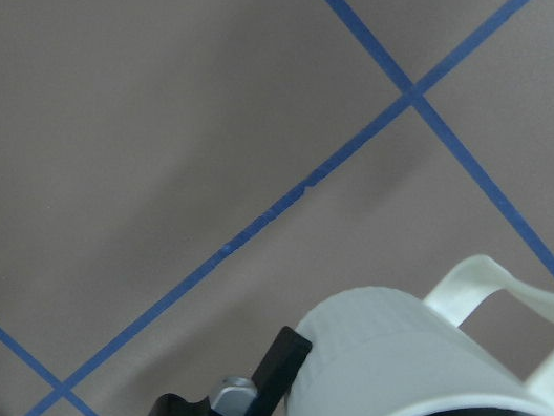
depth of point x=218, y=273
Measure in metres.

Roughly 0.400 m

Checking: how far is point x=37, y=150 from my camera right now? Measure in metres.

Roughly 0.378 m

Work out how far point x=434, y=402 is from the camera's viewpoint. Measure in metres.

Roughly 0.168 m

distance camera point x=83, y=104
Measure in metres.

Roughly 0.367 m

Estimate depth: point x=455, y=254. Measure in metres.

Roughly 0.388 m

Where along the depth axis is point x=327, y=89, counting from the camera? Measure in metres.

Roughly 0.358 m

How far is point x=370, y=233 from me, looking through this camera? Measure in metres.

Roughly 0.386 m

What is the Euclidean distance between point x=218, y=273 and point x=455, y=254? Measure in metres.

Roughly 0.190 m

